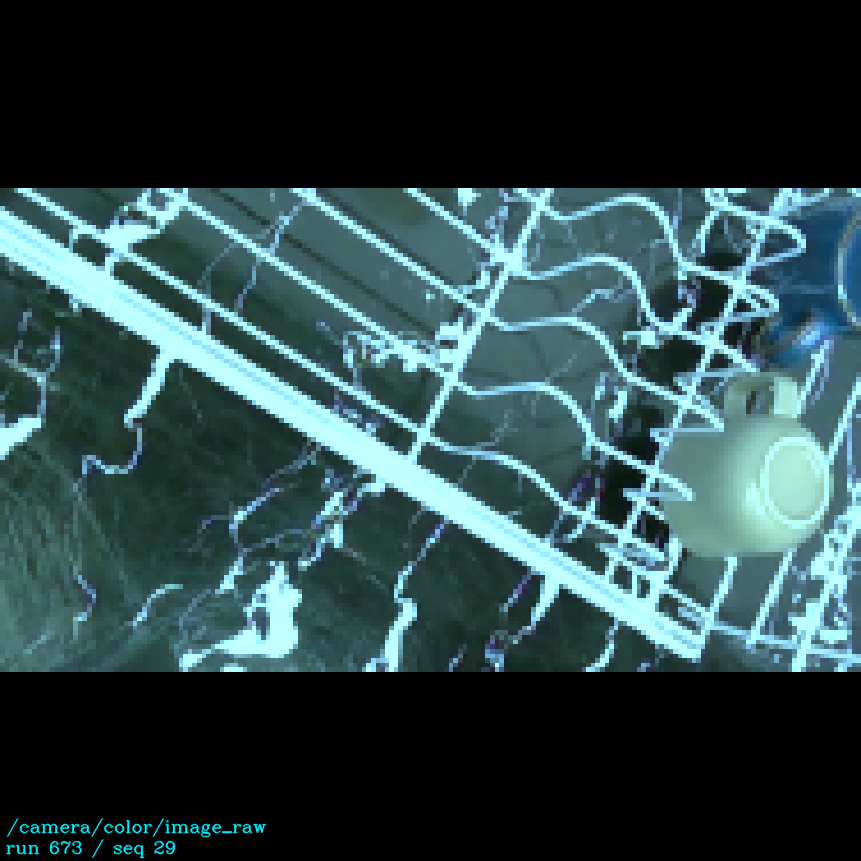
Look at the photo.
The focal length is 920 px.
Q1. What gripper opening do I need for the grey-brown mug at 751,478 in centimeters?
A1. Approximately 7.3 centimetres

